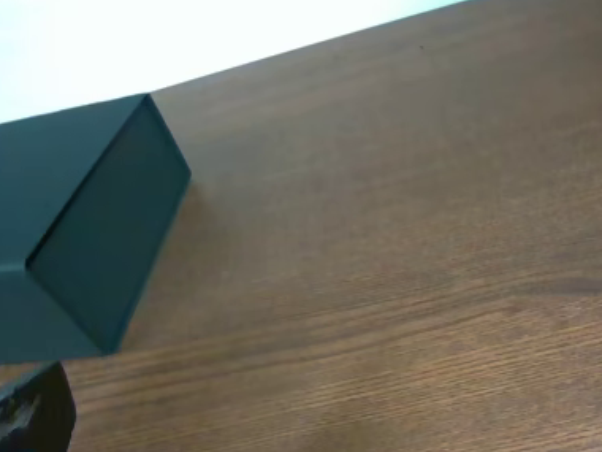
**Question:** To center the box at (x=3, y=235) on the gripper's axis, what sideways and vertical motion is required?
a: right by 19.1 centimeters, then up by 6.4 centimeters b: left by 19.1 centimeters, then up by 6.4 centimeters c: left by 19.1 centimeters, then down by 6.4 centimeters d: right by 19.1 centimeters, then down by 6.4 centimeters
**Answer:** c

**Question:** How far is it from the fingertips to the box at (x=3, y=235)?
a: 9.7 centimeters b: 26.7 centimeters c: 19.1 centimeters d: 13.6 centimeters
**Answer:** b

